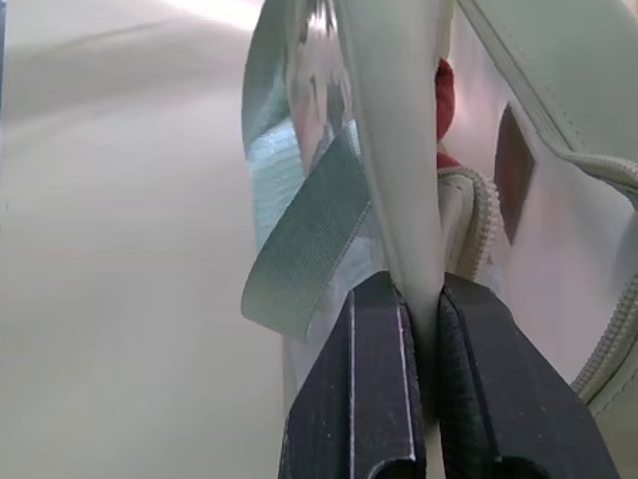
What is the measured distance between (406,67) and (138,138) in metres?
0.28

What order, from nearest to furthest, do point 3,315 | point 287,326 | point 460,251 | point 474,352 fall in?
point 474,352
point 460,251
point 287,326
point 3,315

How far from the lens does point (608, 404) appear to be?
80mm

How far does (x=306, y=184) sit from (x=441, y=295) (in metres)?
0.05

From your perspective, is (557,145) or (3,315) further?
(3,315)

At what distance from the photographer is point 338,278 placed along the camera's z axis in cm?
12.8

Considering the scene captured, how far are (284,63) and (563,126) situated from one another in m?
0.13

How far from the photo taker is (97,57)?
1.309ft

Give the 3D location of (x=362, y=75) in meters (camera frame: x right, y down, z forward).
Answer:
(0.008, -0.029, 0.103)

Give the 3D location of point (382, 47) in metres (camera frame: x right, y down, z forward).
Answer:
(0.012, -0.035, 0.105)

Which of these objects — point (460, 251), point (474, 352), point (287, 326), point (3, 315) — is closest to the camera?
point (474, 352)

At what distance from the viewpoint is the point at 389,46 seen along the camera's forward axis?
10.5 cm

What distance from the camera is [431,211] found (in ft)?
0.29

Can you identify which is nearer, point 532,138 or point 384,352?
point 384,352

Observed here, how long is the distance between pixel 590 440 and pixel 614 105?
77 mm

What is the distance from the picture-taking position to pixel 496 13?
0.429ft

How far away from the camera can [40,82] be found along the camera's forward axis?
14.97 inches

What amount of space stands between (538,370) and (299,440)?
2.9 cm

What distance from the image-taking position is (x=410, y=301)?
8.1 cm

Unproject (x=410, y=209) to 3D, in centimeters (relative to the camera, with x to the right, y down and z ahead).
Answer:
(1.5, -0.5, 9.0)

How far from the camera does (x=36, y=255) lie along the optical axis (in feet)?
0.95

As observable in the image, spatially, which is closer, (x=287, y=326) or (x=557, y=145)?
(x=557, y=145)

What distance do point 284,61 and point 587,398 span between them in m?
0.17
